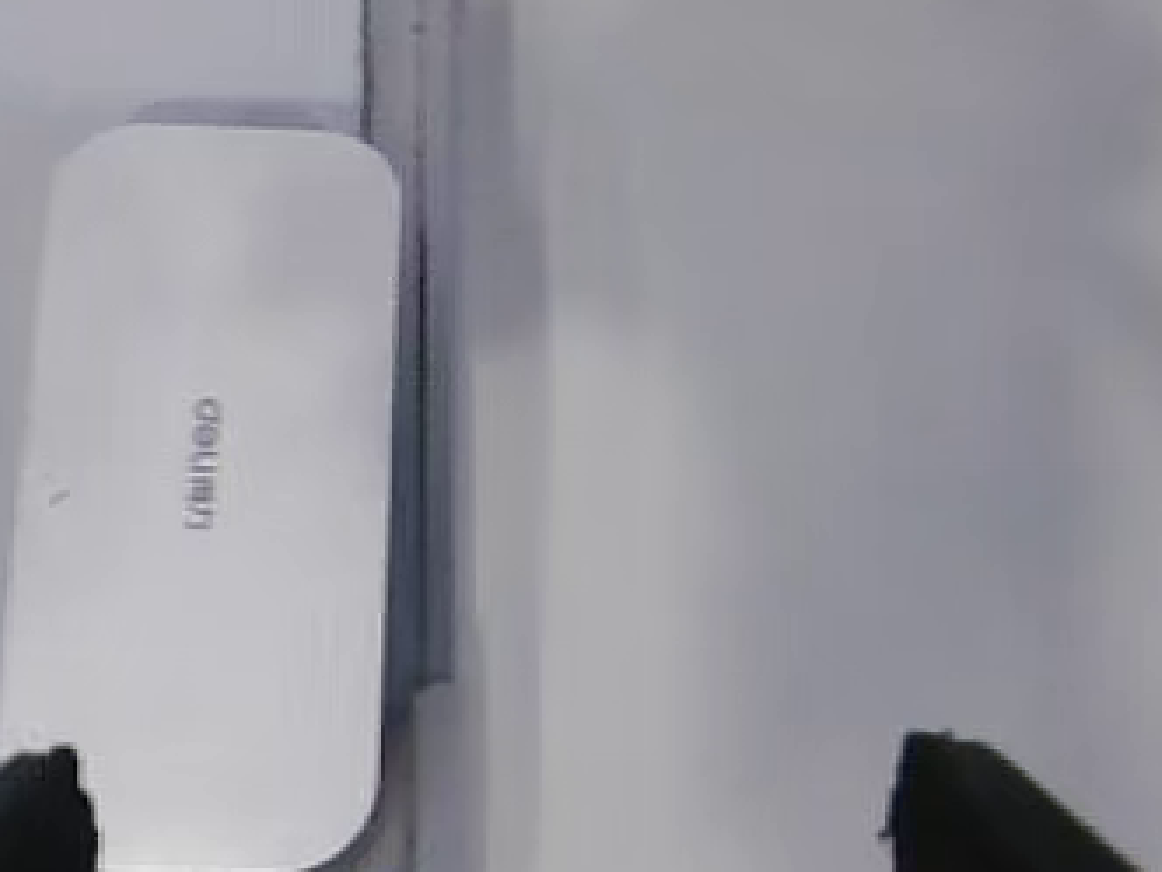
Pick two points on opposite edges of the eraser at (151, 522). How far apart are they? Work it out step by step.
Actual size: about 6.4 cm
Edge pixels: (16, 517), (391, 532)
Size in pixels = sqrt((391 - 16)^2 + (532 - 517)^2) = 375 px
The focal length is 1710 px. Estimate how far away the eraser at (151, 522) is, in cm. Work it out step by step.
Depth = focal length * actual size / size in pixels = 1710 * 6.4 / 375 = 29.2 cm
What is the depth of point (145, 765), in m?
0.280
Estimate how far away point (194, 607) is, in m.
0.287
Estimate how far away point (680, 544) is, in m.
0.327
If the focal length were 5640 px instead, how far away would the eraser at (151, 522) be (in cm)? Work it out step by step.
Depth = focal length * actual size / size in pixels = 5640 * 6.4 / 375 = 96.3 cm
